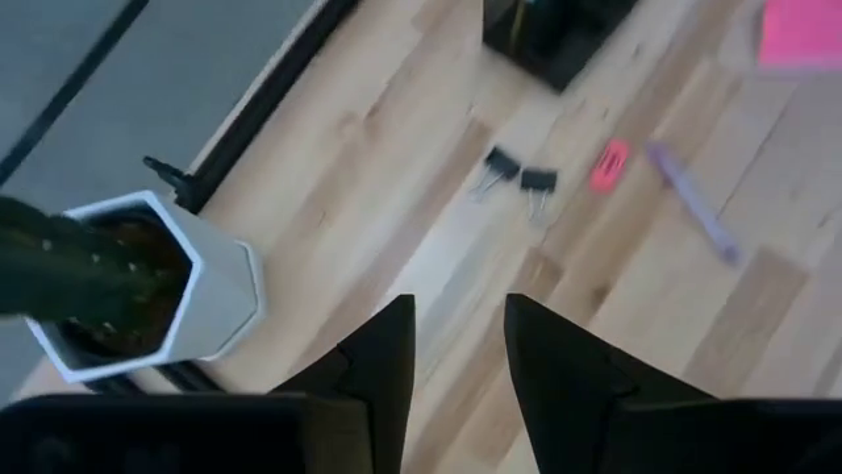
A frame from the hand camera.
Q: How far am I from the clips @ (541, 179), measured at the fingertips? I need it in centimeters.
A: 33.9cm
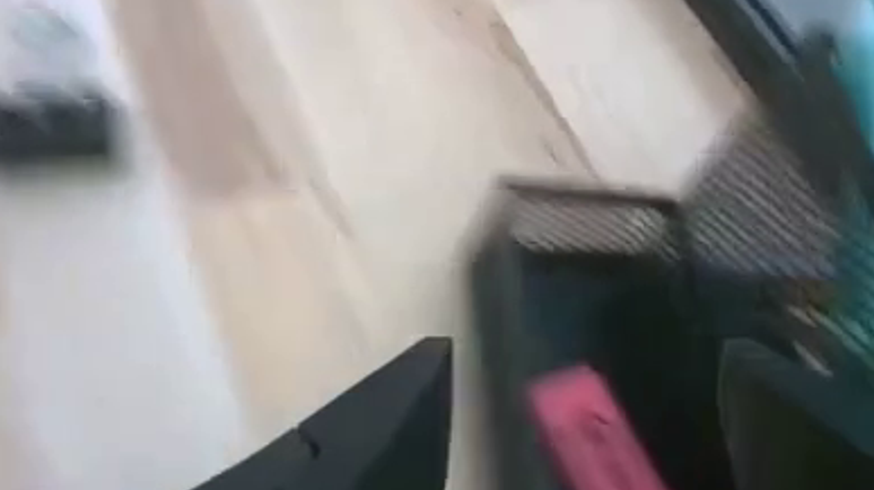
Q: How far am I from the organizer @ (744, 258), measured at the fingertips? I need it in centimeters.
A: 9.2cm
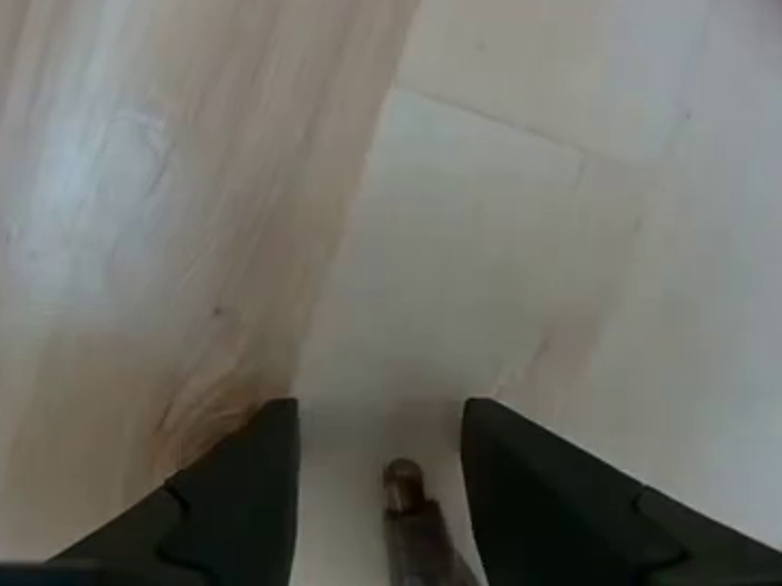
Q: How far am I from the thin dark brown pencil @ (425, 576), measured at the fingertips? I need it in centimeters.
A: 2.3cm
